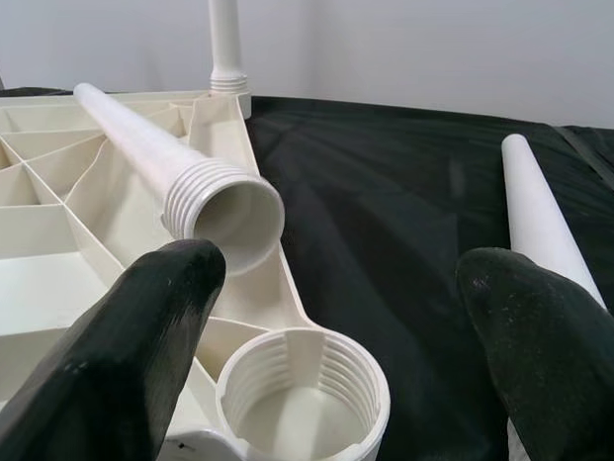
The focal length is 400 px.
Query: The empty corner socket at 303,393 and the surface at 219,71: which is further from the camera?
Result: The surface at 219,71
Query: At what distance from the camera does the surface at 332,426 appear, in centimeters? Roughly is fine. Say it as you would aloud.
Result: Sixteen centimetres
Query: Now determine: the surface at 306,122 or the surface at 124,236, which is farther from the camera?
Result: The surface at 306,122
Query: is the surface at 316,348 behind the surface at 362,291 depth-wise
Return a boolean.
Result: False
